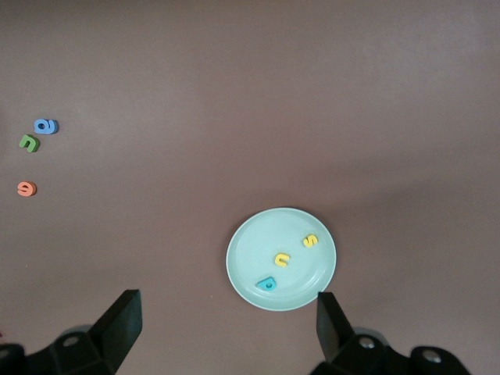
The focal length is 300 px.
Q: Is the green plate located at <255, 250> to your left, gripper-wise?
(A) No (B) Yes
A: (A) No
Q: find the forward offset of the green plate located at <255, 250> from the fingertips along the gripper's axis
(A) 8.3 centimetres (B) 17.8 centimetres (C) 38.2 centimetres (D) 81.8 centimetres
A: (C) 38.2 centimetres
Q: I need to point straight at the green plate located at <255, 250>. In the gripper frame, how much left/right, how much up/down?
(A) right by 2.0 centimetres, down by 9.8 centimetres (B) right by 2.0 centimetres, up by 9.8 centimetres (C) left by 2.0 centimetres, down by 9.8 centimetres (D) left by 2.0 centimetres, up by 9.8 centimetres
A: (A) right by 2.0 centimetres, down by 9.8 centimetres
